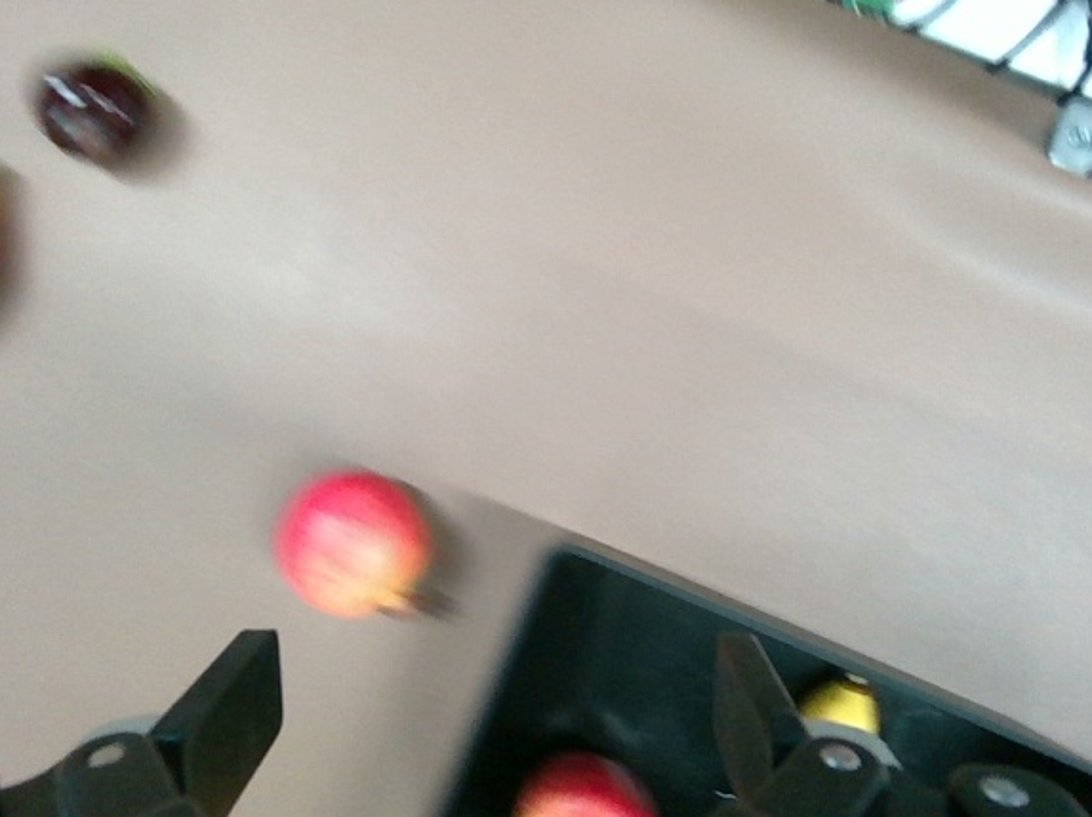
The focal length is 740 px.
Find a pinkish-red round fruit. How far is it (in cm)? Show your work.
Location: (353, 541)
Edge pixels: (353, 473), (353, 616)
Size in the image = 616 - 473 = 143 px
Real size: about 7.5 cm
Depth = focal length * real size / size in the image = 740 * 7.5 / 143 = 38.8 cm
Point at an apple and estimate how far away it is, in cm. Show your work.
Location: (584, 804)
Edge pixels: (517, 797), (648, 797)
Size in the image = 648 - 517 = 131 px
Real size: about 7.2 cm
Depth = focal length * real size / size in the image = 740 * 7.2 / 131 = 40.7 cm
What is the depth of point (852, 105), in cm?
44.3
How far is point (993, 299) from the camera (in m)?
0.437
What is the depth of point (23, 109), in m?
0.469
